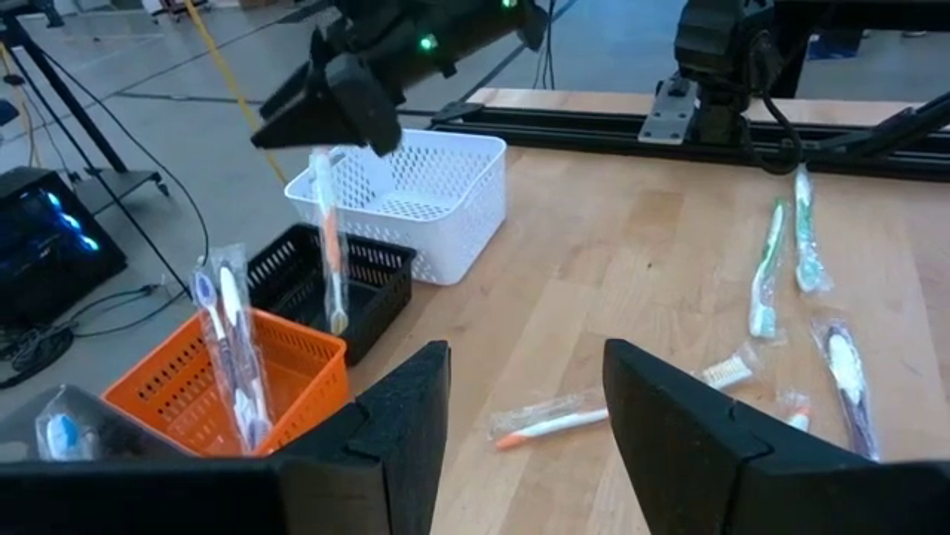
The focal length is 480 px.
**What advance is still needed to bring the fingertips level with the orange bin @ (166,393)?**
22.6 cm

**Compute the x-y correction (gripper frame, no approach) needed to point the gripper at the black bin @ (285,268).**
left 20.5 cm, down 10.5 cm

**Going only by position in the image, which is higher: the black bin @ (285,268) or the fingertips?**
the black bin @ (285,268)

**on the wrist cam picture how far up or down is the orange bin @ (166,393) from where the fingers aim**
down 16.4 cm

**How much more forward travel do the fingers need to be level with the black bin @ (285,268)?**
35.5 cm

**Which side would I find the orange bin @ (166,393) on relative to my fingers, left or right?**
left

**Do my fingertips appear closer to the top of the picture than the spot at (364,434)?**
yes

